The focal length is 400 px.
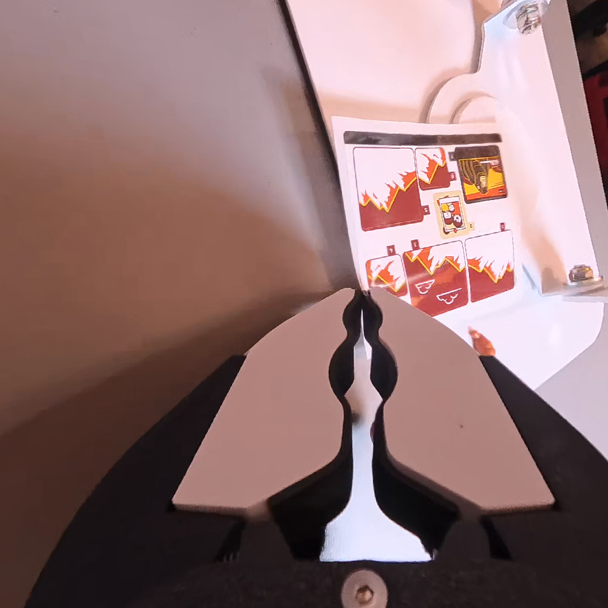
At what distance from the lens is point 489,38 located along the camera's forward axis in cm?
18.6

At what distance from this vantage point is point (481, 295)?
171mm

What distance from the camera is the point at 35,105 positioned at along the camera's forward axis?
4.56 inches

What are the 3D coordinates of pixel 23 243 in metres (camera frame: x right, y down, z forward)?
(-0.067, -0.014, 0.112)

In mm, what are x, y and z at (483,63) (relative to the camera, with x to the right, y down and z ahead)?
(88, -115, 184)

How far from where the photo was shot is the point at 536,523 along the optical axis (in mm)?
55

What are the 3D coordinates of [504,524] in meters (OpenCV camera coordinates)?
(0.031, 0.034, 0.056)

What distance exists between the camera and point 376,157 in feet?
0.486

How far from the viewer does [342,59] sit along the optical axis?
0.505 ft

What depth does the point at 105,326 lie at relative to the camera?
0.117 m

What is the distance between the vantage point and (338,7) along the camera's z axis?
0.155 meters

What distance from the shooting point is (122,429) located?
11.6cm
